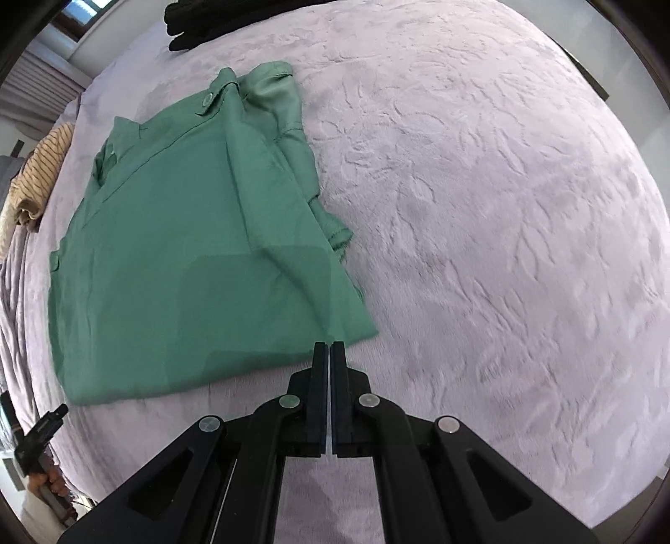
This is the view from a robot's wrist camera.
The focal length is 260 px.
(1) Ranking the surface at (197, 140) and the surface at (369, 493) by distance from the camera, which comes out farther?
Solution: surface at (197, 140)
(2) Please report the distance between the lens and the lilac plush bedspread located at (482, 209). [m] Roughly is fine. Just the number.
Solution: 0.11
(3) Nearer to camera: the surface at (418, 253), or the folded green cotton shirt located at (201, 251)?
Solution: surface at (418, 253)
(4) the depth at the surface at (498, 379) in m? Roughly is fine. Just the number.
Solution: 0.09
(5) In this photo, does the surface at (177, 163) lie less than 0.09 metres from the point the shot was taken from? Write 1 for yes and 0 for no.
Solution: 0
(6) what depth is the surface at (311, 293) at
[m] Roughly is fine. Just the number.
Solution: 0.13
